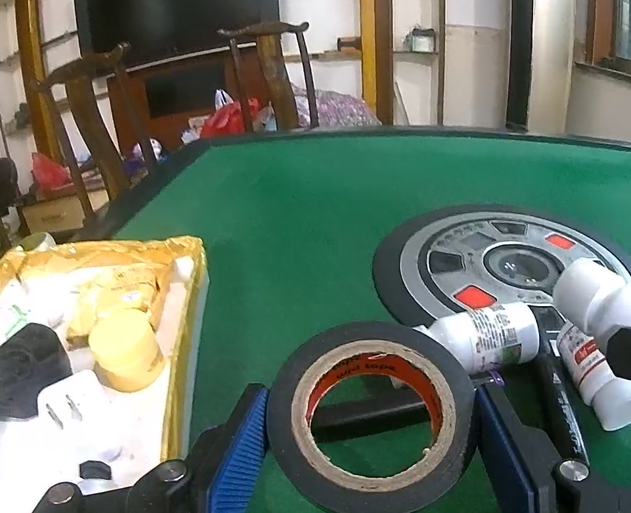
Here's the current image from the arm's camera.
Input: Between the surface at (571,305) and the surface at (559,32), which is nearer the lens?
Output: surface at (571,305)
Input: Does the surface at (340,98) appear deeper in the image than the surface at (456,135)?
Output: Yes
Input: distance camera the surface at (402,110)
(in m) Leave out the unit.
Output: 2.12
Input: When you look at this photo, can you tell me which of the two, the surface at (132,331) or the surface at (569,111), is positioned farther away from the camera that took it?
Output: surface at (569,111)
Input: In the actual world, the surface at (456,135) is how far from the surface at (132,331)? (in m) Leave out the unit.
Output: 0.57
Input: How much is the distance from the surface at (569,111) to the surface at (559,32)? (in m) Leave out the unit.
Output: 0.46
